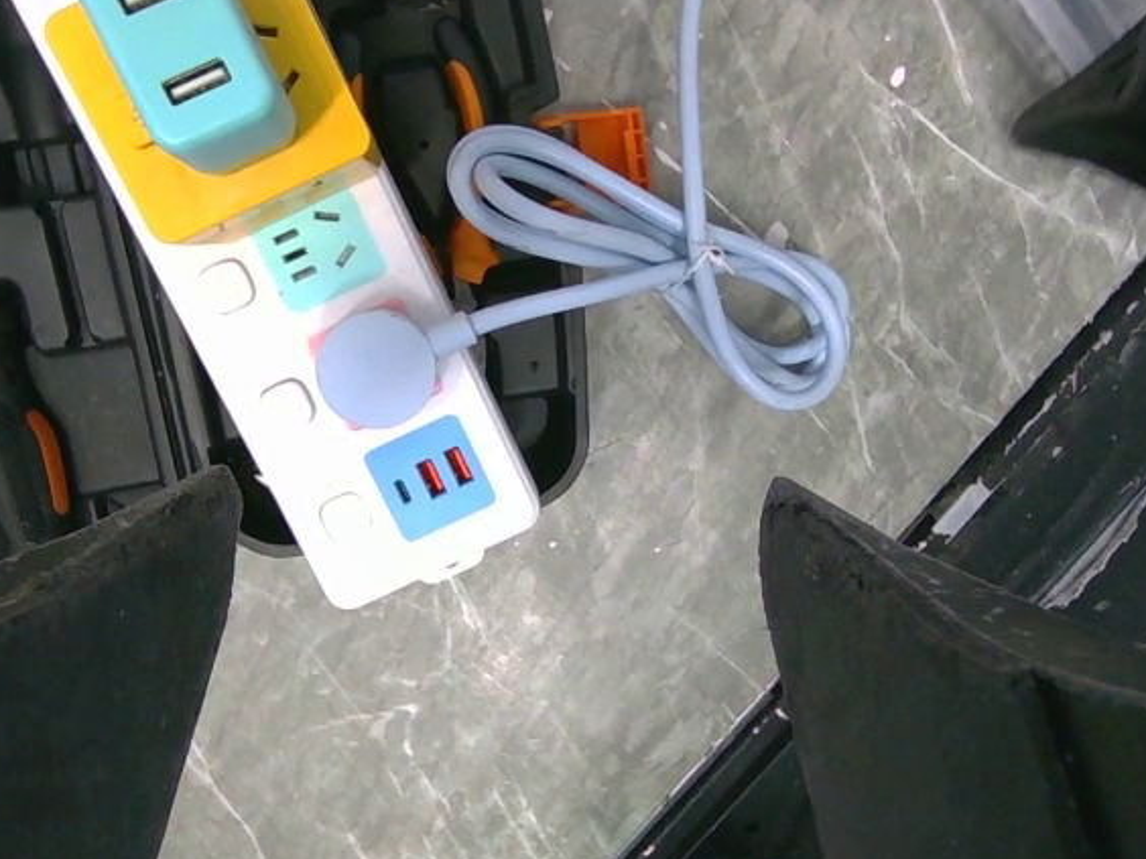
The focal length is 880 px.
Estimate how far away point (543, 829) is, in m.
0.39
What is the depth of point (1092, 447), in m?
0.38
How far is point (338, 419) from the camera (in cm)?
28.4
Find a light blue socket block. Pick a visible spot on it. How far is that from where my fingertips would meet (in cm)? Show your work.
Where the fingertips would meet: pixel (498, 490), depth ≈ 14.9 cm
Light blue socket block: pixel (228, 126), depth ≈ 17.1 cm
Forward = object depth − fingertip depth = 17.1 − 14.9 = 2.2 cm
Right of the fingertips ≈ -5.4 cm
Down from the fingertips ≈ -6.8 cm
Straight-line distance = √(forward² + right² + down²) = √(2.2² + (-5.4)² + (-6.8)²) = 9.0 cm
